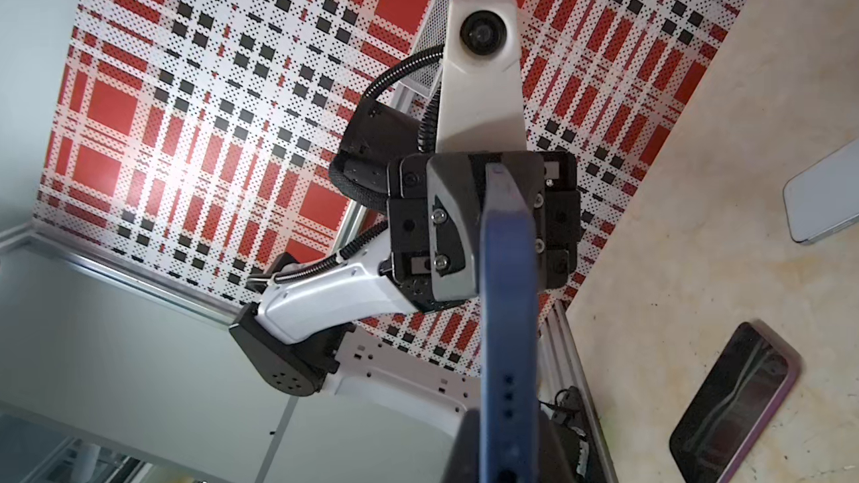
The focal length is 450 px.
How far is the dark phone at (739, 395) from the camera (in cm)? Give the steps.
Real size ≈ 15.1 cm
Edge pixels: (685, 480), (778, 336)
Size in the image = √((778 - 685)² + (480 - 336)²) = 171 px
Depth = focal length × real size / size in the image = 450 × 15.1 / 171 = 39.7 cm
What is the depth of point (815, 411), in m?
0.337
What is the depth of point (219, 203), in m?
0.797
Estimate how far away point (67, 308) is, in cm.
85.0
